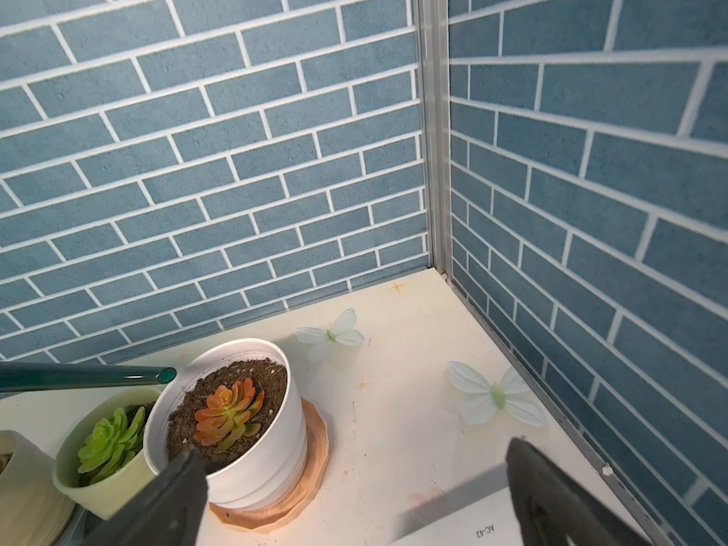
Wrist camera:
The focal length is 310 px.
Operator: Please estimate the fingertips' distance from the succulent at (227, 411). Use centimetres.
Robot: Approx. 22.2 cm
Operator: Please estimate the fingertips' distance from the tan saucer at (313, 471). Use centimetres.
Robot: Approx. 27.2 cm
Operator: Please estimate the fingertips' distance from the pale pot at (107, 494). Use centimetres.
Robot: Approx. 30.6 cm
